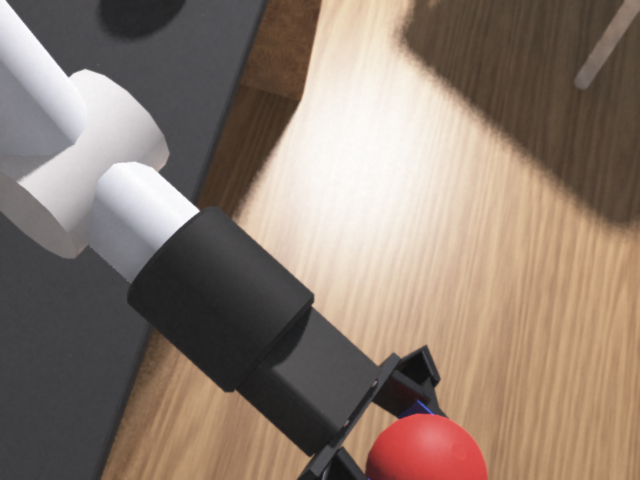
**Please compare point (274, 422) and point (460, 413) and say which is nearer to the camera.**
point (274, 422)

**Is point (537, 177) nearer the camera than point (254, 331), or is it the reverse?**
point (254, 331)

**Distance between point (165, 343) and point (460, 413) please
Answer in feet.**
about 1.5 ft

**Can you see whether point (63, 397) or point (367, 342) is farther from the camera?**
point (367, 342)

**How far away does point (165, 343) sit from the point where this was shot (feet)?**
about 4.5 ft

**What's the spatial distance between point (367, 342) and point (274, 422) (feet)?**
about 3.1 ft

